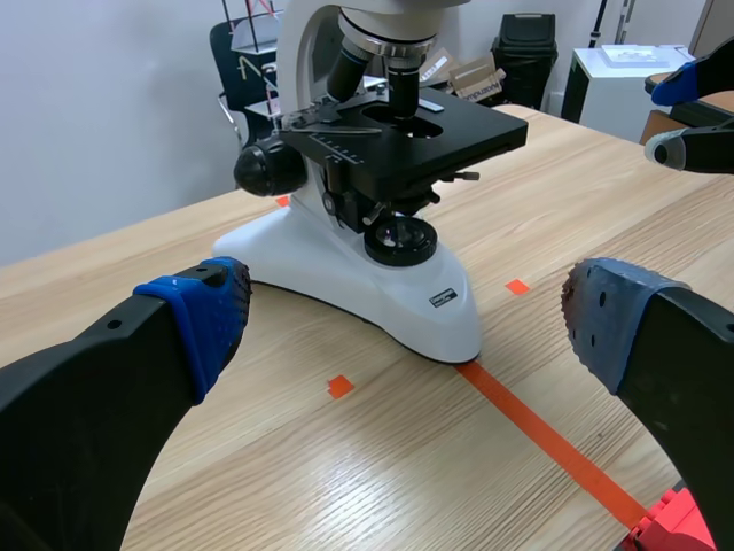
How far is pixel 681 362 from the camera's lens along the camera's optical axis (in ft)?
0.271

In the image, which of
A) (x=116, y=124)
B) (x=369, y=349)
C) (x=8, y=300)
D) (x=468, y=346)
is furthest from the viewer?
(x=116, y=124)

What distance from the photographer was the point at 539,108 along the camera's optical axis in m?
2.324

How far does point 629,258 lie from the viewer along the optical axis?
494 mm

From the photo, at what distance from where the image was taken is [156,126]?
1479 mm

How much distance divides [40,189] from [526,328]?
157.3 centimetres

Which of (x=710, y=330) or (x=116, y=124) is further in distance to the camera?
(x=116, y=124)

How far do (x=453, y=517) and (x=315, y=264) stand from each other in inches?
9.31

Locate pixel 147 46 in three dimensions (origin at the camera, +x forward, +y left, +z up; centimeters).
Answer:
(135.5, 67.9, 72.1)

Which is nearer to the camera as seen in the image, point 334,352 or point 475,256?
point 334,352

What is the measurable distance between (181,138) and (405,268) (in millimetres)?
1425

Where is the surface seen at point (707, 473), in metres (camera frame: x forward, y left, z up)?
(0.081, -0.061, -0.034)

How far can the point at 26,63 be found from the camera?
48.59 inches

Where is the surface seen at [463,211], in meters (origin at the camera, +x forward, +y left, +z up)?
(0.584, -0.120, 0.093)

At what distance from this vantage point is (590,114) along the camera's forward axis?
1.776 metres

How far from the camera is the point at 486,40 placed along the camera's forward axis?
2.136m

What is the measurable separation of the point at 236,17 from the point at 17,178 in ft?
2.718

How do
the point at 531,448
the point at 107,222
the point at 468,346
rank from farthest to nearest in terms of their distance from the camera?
1. the point at 107,222
2. the point at 468,346
3. the point at 531,448

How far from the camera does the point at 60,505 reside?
67mm

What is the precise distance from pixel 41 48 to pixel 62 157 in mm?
303

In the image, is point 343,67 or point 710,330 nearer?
point 710,330

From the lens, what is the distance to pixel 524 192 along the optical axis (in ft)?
2.022

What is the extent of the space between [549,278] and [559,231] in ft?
0.316
